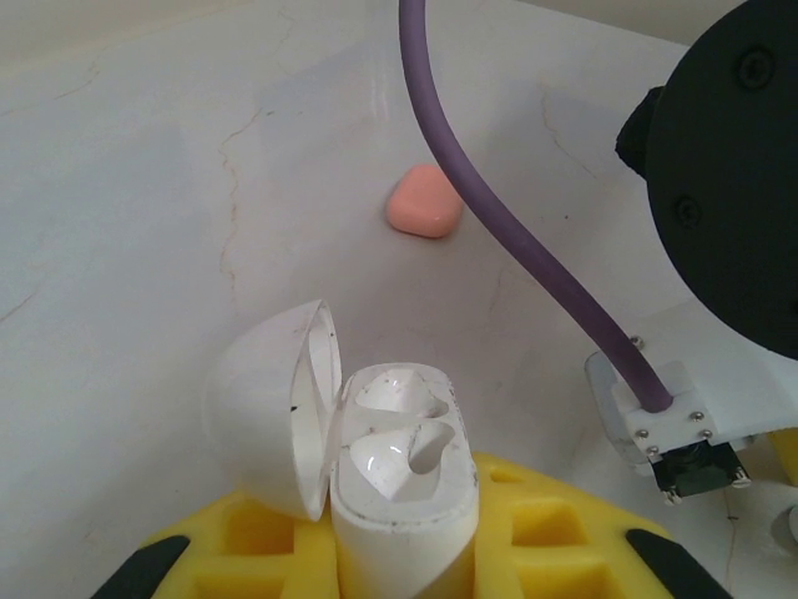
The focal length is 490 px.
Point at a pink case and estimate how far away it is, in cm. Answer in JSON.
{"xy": [424, 202], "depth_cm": 30.4}
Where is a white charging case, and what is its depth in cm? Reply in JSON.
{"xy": [402, 468], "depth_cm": 7.1}
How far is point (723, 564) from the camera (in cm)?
18.9
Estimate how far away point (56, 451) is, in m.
0.21
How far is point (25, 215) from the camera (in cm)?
31.5
